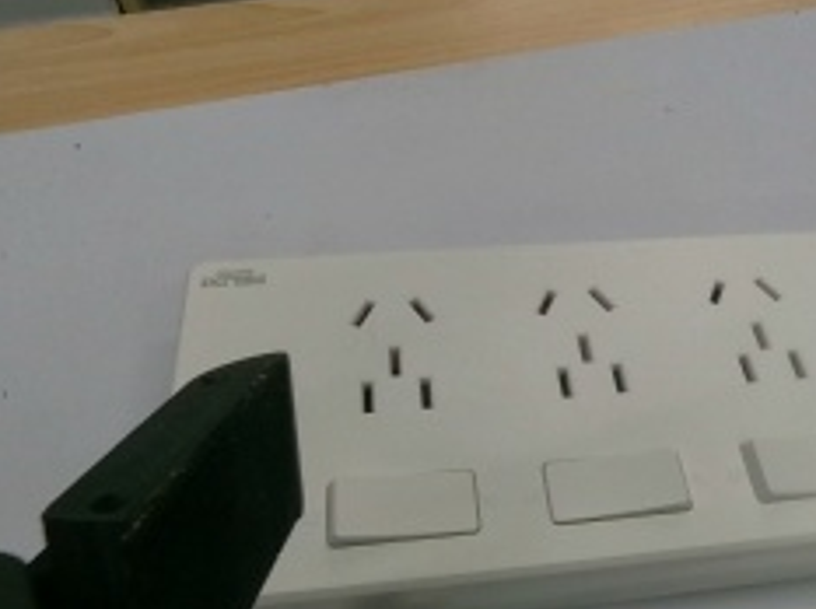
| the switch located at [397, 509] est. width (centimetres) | 1.3 |
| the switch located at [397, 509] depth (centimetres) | 15.1 |
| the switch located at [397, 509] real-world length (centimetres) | 2.9 |
